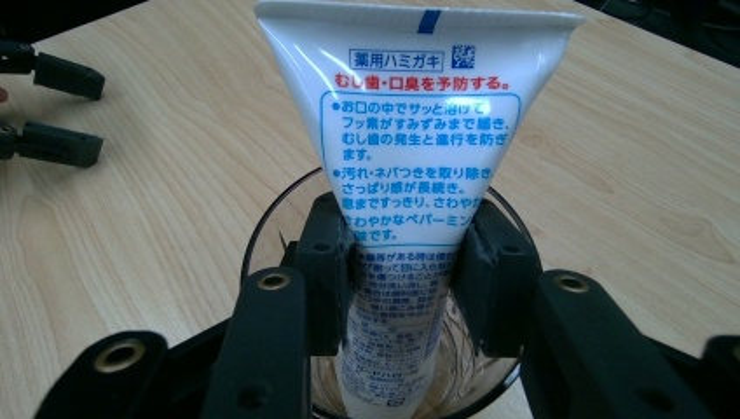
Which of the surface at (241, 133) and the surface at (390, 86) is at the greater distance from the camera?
I think the surface at (241, 133).
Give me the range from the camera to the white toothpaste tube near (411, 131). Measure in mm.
The depth is 76mm.
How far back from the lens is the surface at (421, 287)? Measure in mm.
I'd estimate 88mm.
